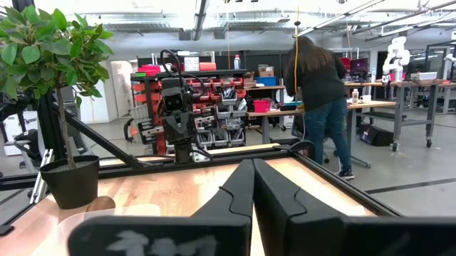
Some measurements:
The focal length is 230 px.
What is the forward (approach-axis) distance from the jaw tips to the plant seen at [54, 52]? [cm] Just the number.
31.1
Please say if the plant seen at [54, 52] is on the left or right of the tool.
left
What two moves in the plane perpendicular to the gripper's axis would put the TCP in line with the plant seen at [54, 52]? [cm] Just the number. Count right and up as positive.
-30.9, 4.2
